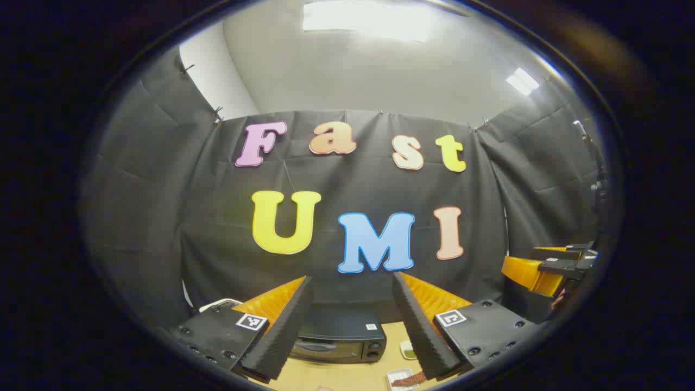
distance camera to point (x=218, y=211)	29.4 inches.
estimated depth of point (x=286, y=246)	28.6 inches.
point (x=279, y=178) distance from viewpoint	32.5 inches.
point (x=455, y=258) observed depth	29.3 inches.
